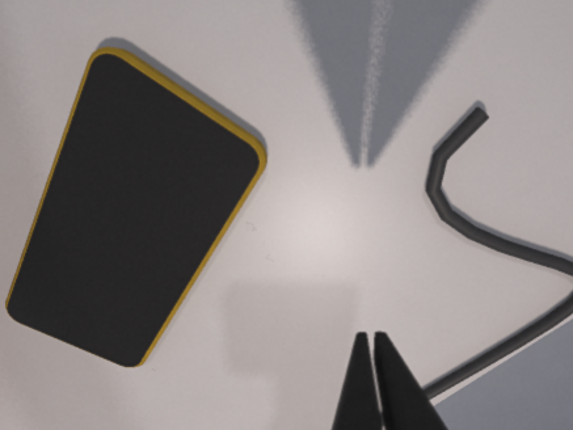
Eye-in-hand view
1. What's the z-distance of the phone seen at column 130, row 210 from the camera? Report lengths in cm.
14.9 centimeters.
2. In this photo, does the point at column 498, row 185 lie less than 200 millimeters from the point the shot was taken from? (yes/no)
Yes.
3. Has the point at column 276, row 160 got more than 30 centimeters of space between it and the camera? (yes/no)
No.
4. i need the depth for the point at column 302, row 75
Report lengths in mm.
130 millimeters.
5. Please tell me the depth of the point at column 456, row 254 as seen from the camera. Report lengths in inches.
5.8 inches.
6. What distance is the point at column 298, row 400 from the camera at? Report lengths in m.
0.193 meters.
